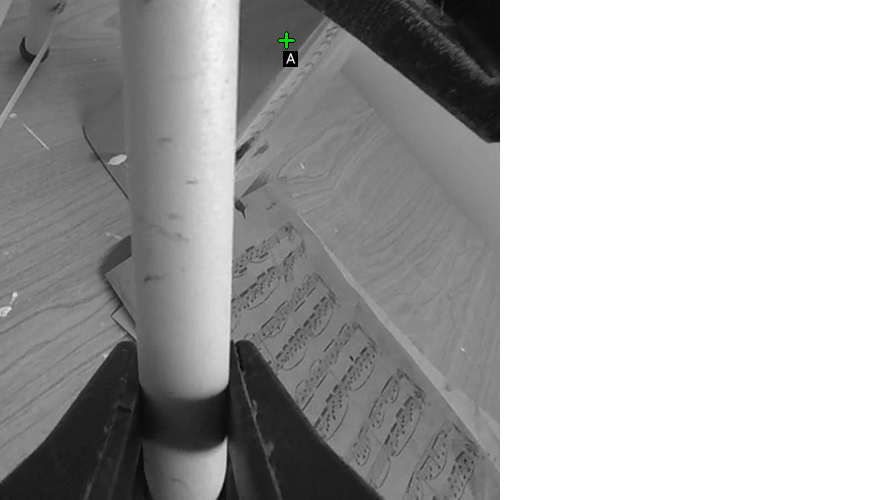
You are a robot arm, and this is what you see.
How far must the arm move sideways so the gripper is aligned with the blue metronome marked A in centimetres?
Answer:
right 5.3
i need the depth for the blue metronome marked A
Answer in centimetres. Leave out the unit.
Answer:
26.6
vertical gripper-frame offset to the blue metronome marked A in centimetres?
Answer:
up 2.8
